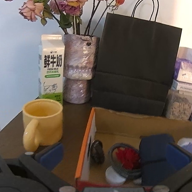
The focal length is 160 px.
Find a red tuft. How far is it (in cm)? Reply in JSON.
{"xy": [126, 158], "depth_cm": 29.4}
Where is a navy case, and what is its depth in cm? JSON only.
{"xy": [153, 154], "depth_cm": 28.4}
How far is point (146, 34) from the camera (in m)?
0.472
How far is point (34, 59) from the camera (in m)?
0.616
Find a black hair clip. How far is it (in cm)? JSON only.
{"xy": [98, 152], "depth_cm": 31.4}
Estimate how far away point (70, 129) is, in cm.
41.6
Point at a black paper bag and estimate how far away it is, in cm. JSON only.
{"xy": [133, 68], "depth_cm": 51.4}
